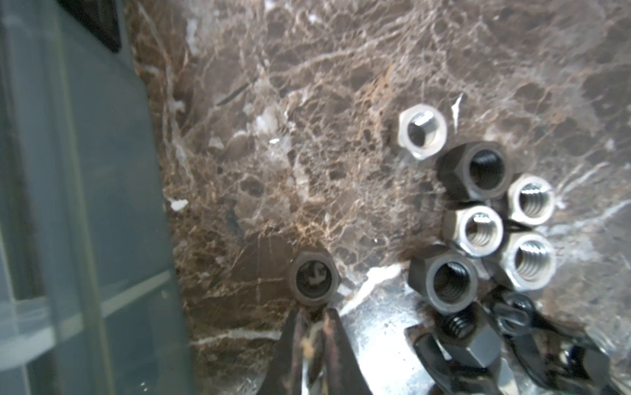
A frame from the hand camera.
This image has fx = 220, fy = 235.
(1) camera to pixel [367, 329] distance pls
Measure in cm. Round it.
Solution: 10
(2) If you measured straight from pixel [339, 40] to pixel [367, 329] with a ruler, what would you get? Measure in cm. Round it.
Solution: 13
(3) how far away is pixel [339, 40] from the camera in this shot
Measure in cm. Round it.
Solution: 10
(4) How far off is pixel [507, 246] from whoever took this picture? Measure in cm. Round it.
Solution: 10
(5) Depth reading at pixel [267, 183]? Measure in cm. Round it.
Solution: 10
